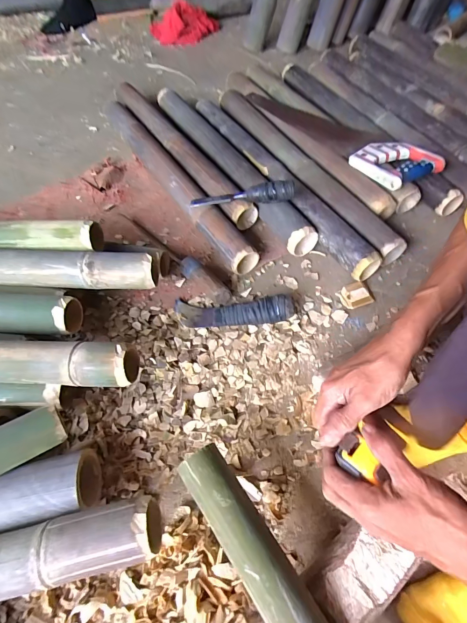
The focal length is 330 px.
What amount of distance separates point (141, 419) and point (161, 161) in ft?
1.838

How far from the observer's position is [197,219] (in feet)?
2.129

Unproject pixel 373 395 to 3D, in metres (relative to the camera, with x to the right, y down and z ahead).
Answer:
(0.125, 0.075, 0.299)

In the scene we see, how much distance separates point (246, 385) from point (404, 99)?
2.512 ft

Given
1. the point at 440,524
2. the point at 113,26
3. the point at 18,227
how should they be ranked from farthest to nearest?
1. the point at 113,26
2. the point at 18,227
3. the point at 440,524

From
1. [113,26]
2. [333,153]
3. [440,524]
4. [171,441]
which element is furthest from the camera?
[113,26]

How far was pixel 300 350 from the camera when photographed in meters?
0.548

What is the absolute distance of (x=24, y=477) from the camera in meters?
0.390

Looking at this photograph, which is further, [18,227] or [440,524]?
[18,227]

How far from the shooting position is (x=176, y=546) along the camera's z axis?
40.8 cm

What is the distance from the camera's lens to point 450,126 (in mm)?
723

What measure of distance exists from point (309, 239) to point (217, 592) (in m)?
0.533

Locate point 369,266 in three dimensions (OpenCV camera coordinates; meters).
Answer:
(0.230, -0.076, 0.566)

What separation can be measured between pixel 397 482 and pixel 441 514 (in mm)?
32

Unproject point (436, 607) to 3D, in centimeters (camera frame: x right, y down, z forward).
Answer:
(21.8, 31.8, 35.9)

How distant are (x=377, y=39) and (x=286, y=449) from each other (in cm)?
110.1

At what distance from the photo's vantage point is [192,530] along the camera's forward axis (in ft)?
1.378

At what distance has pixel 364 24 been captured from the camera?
967mm

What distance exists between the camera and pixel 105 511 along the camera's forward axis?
35.8 cm

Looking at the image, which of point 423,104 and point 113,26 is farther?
point 113,26

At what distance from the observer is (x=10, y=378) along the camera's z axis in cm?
44.4

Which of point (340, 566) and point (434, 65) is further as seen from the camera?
point (434, 65)

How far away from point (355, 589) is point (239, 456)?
0.190m
